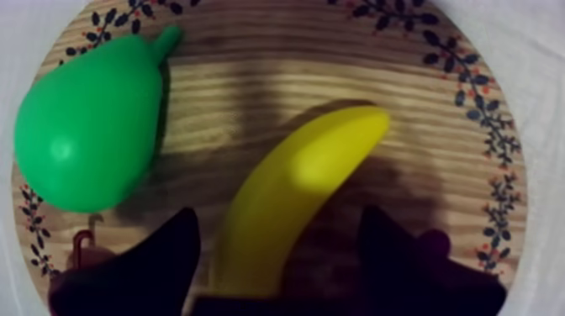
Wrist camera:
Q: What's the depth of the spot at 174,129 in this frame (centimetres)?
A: 14.9 centimetres.
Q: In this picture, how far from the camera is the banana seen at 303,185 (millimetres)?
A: The banana seen at 303,185 sits about 117 millimetres away.
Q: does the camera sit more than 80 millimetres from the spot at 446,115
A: yes
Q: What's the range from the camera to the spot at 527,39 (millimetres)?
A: Estimated at 138 millimetres.
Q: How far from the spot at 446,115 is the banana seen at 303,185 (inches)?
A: Around 3.0 inches.
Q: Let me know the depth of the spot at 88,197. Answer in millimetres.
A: Around 109 millimetres.
